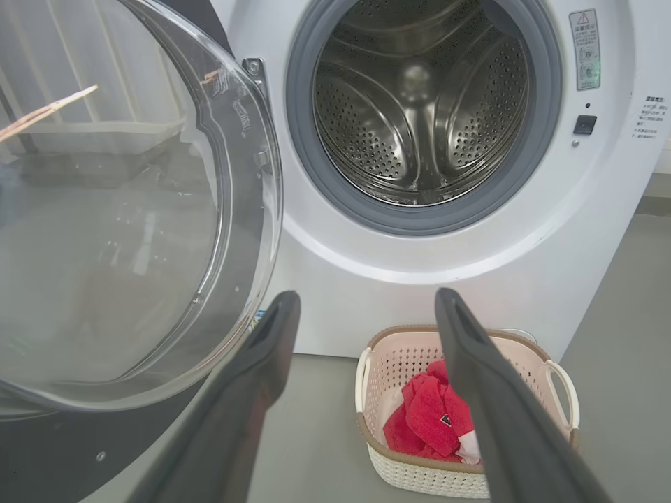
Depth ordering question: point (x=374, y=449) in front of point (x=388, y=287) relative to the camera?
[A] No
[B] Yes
B
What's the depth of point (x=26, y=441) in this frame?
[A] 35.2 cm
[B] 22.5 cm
B
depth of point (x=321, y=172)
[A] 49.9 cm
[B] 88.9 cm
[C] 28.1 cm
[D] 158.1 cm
A
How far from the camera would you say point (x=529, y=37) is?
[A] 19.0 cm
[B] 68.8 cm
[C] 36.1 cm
C
